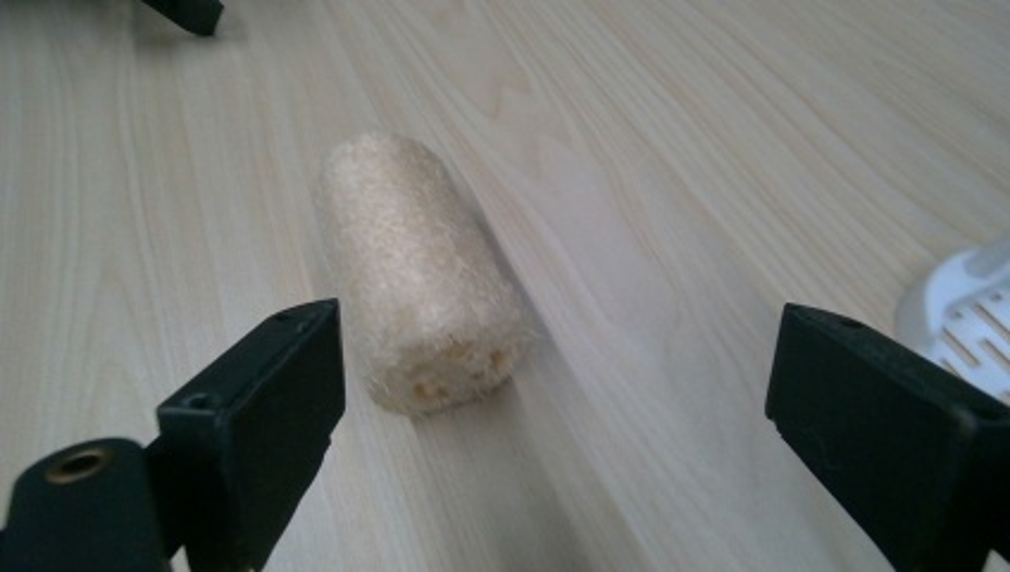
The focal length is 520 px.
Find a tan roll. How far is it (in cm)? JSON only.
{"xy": [418, 284], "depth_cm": 13.0}
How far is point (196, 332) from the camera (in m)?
0.180
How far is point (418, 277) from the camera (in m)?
0.131
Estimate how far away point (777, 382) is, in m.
0.090
